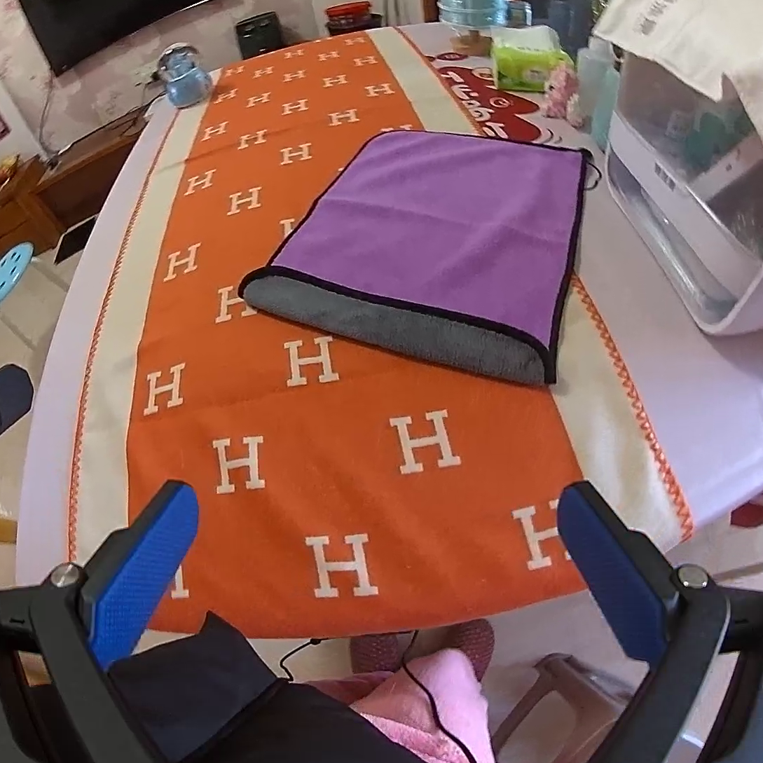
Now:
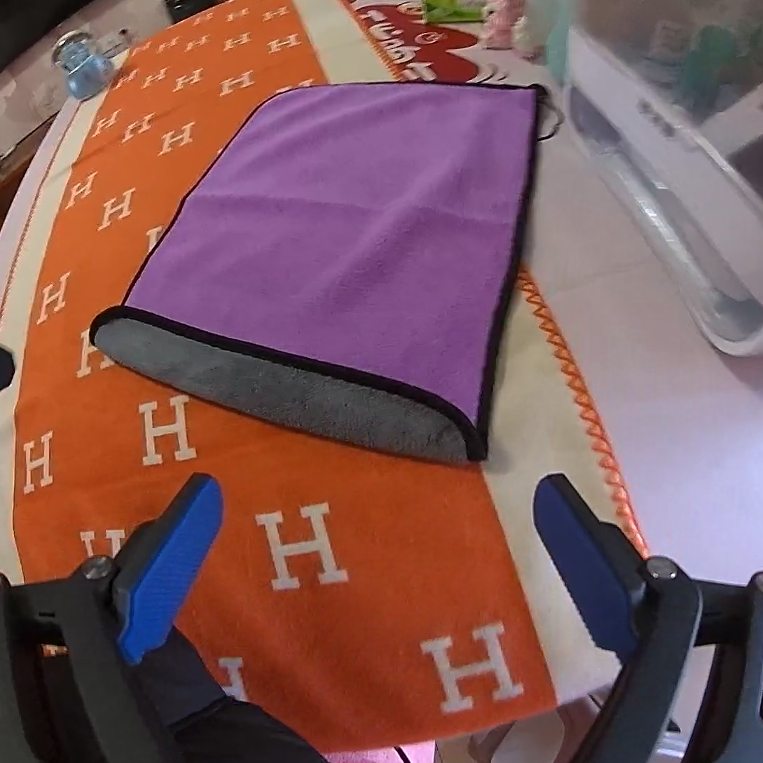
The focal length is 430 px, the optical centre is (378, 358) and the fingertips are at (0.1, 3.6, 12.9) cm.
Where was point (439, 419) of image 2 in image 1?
[528, 351]
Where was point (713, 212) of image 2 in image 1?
[696, 234]
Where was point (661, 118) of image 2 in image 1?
[667, 176]
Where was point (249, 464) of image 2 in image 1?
[384, 384]
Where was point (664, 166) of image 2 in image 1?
[668, 208]
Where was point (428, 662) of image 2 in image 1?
[518, 526]
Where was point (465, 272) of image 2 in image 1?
[537, 271]
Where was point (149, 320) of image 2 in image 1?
[303, 279]
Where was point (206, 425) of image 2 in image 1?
[347, 357]
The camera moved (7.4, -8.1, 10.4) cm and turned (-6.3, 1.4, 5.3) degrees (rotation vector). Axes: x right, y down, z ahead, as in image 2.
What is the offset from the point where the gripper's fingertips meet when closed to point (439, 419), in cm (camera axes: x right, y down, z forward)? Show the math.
In image 1: (528, 351)
Lens distortion: small
With the camera's turn undone = (528, 351) rotated by (6.3, -1.4, -5.3) degrees = (514, 290)
Shift in y = 290 - 419 = -129 px
Pixels from centre = 290 - 358 = -68 px
Depth = (focal length × move down - pixels from centre × move ahead) / shift = (430 × (-8.1) - (-68) × 10.4) / (-129) = (-3483 - (-707.2)) / (-129) = -2775.8 / (-129) = 21.5 cm
Right of the camera = (x - centre x) × depth / focal length = (439 - 378) × 21.5 / 430 = 3.0 cm
Down from the camera = (y - centre y) × depth / focal length = (419 - 358) × 21.5 / 430 = 3.0 cm
From the fingertips = (right, down, depth) - fingertips = (3.0, 3.0, 21.5) - (0.1, 3.6, 12.9) = (2.9, -0.6, 8.6) cm
Between the fingers? no
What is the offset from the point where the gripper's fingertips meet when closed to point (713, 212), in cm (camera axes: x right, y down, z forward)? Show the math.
In image 1: (696, 234)
Lens distortion: too large to triangulate
Depth by eye ≈ 16.0 cm
Right of the camera ≈ 17.1 cm
Down from the camera ≈ -7.4 cm
From the fingertips = (right, down, depth) - fingertips = (17.1, -7.4, 16.0) - (0.1, 3.6, 12.9) = (17.0, -11.0, 3.1) cm
Between the fingers? no
